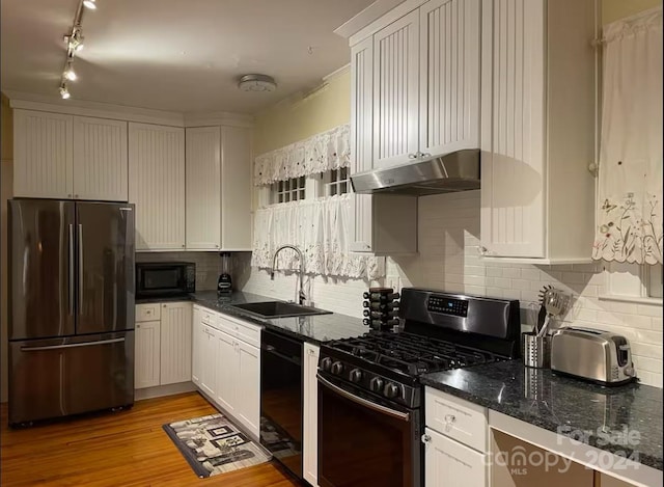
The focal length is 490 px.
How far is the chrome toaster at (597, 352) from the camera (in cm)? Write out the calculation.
Endpoints: (550, 348), (633, 362)
True size ≈ 30.9 cm
Size in the image = √((633 − 550)² + (362 − 348)²) = 84 px
Depth = focal length × true size / size in the image = 490 × 30.9 / 84 = 180.2 cm
